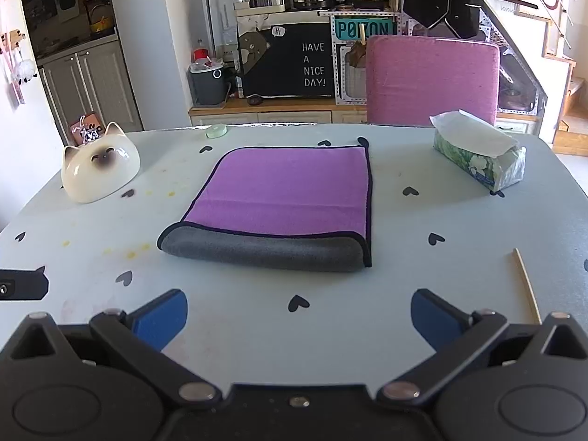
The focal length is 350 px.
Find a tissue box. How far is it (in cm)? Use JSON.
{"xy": [476, 146], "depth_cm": 52.9}
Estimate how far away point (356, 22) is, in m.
1.750
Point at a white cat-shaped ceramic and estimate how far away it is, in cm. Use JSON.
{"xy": [96, 167], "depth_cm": 57.7}
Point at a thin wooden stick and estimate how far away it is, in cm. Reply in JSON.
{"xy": [531, 295], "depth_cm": 35.3}
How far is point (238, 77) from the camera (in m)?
2.228
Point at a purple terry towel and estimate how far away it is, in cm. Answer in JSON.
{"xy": [272, 207], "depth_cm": 53.9}
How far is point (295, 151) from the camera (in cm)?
67.4
